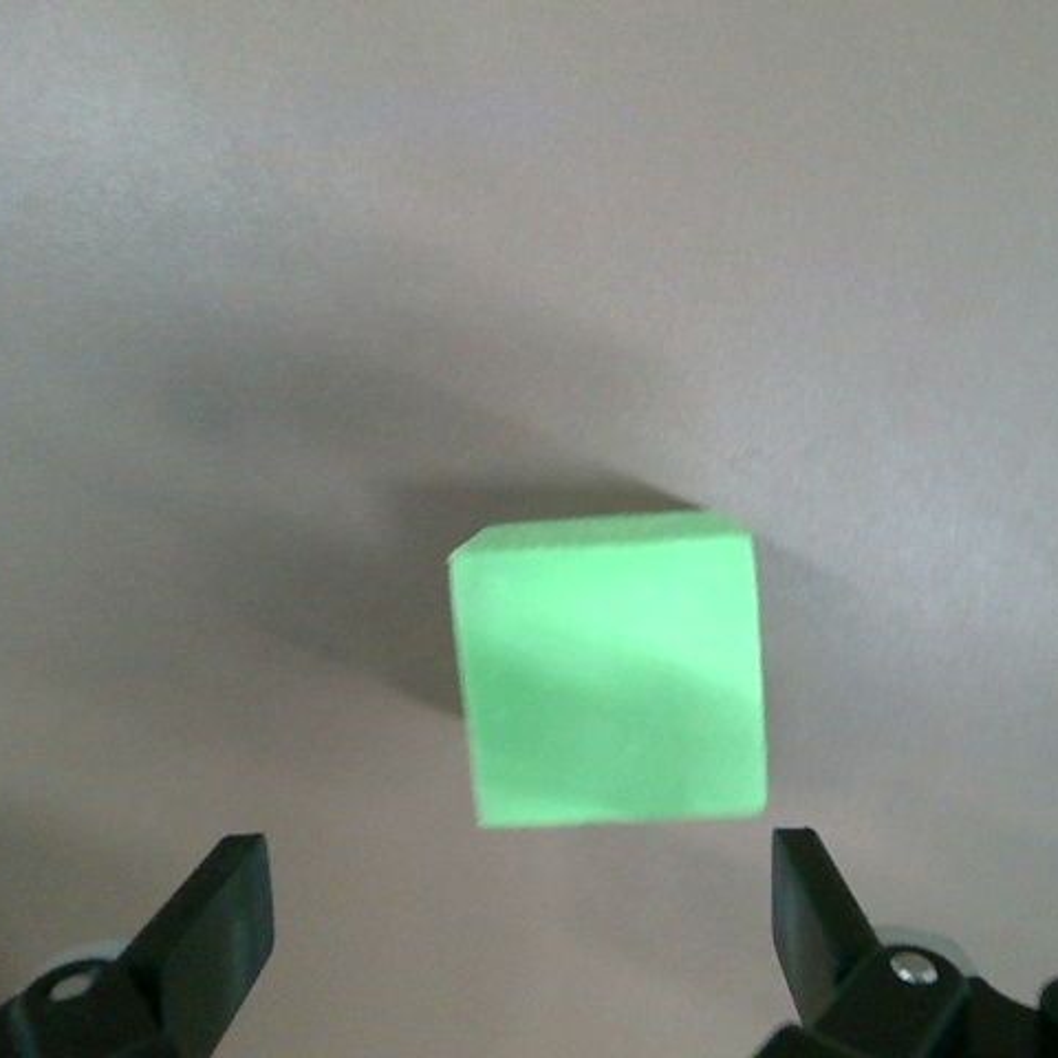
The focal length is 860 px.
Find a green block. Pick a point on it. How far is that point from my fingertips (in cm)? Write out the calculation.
Where the fingertips would meet: pixel (524, 843), depth ≈ 16.4 cm
Green block: pixel (607, 633), depth ≈ 17.2 cm
Ahead = object depth - fingertip depth = 17.2 - 16.4 = 0.8 cm
Right of the fingertips ≈ 1.6 cm
Down from the fingertips ≈ -3.9 cm
Distance = sqrt(ahead^2 + right^2 + down^2) = sqrt(0.8^2 + 1.6^2 + (-3.9)^2) = 4.3 cm
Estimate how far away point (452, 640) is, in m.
0.241
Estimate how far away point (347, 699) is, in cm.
24.5
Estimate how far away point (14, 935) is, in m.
0.257
